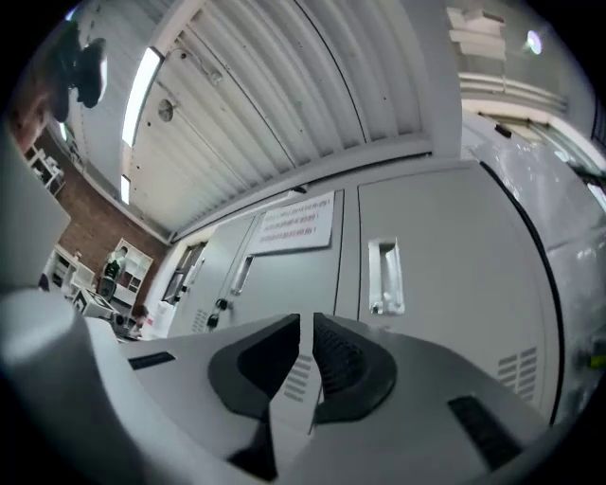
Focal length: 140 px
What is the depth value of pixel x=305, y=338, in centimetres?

17.2 centimetres from the camera.

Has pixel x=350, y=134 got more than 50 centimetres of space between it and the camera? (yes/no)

yes

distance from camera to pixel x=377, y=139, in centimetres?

Estimated at 101.1 centimetres.

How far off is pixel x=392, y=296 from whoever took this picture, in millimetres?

Pixel x=392, y=296 sits about 150 millimetres away.

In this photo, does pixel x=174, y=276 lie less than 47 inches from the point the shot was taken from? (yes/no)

no

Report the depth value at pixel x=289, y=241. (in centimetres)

29.2 centimetres, roughly.

